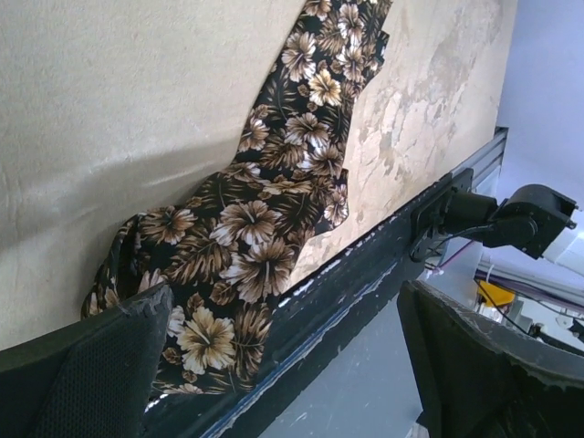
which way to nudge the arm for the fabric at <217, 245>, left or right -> That's left.
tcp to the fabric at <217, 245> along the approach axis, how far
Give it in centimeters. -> 2.3 cm more.
